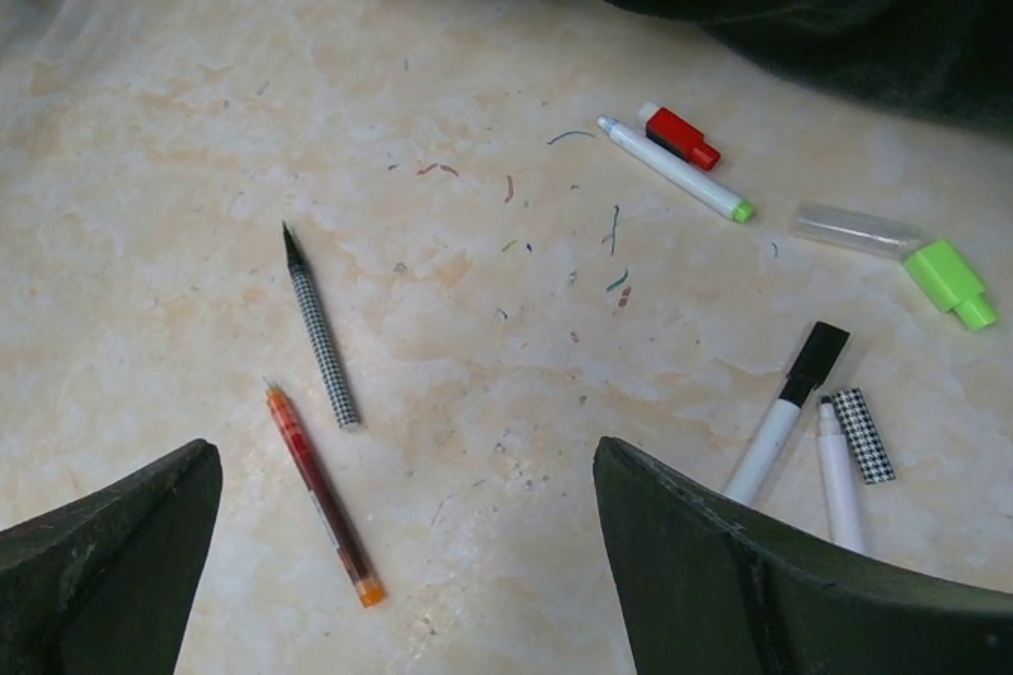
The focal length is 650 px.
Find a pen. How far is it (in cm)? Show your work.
Pixel: (333, 516)
Edges: (267, 385), (376, 602)
Span in pixels = √((376 - 267)² + (602 - 385)²) = 243 px
True span ≈ 11.7 cm
Distance from the camera = focal length · true span / span in pixels = 650 · 11.7 / 243 = 31.3 cm
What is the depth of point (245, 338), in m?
0.346
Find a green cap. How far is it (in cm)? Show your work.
Pixel: (943, 276)
Edges: (923, 249), (985, 326)
Span in pixels = √((985 - 923)² + (326 - 249)²) = 99 px
True span ≈ 3.5 cm
Distance from the camera = focal length · true span / span in pixels = 650 · 3.5 / 99 = 23.0 cm
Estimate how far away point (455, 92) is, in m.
0.338
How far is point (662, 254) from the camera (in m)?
0.284
